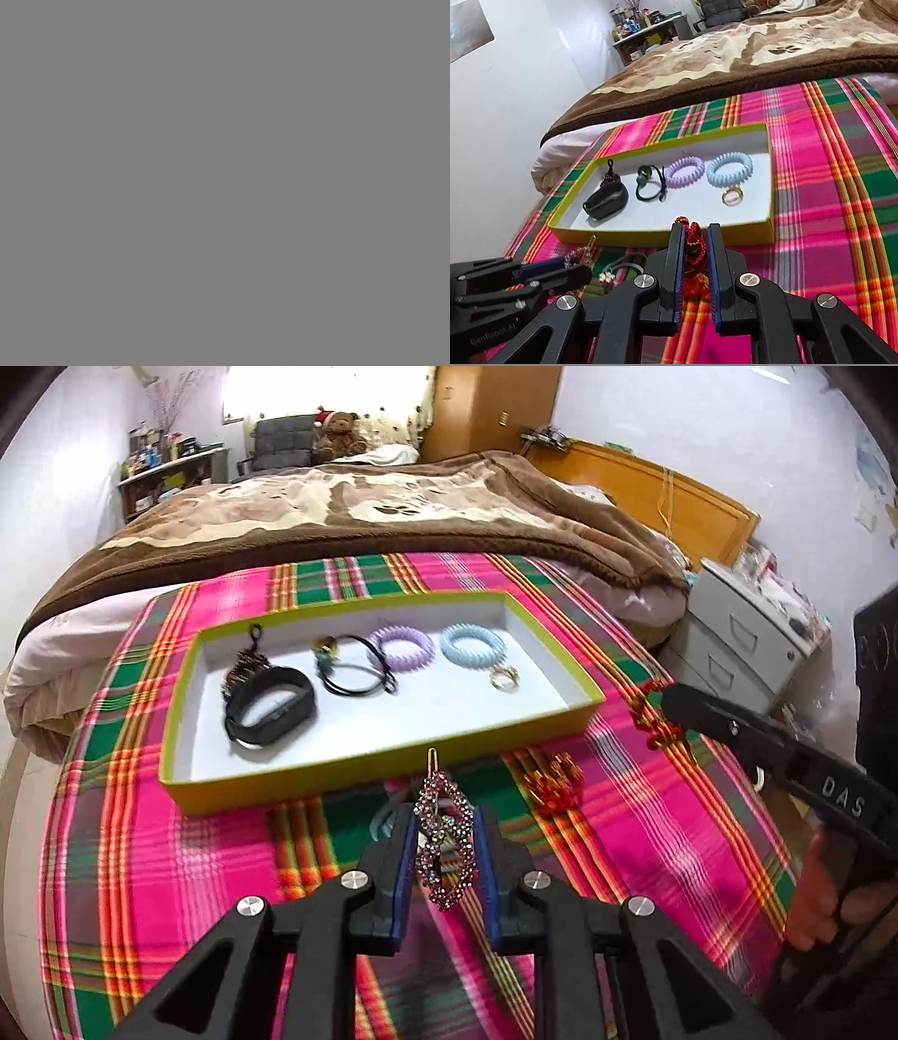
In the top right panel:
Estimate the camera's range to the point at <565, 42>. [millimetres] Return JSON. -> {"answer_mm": 1760}
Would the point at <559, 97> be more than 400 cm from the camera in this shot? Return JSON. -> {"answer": false}
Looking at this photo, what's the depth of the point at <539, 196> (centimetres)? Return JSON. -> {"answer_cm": 151.0}
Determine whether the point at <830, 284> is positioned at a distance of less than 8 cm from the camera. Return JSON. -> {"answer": false}
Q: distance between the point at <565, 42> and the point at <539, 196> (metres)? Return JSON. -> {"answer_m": 1.287}
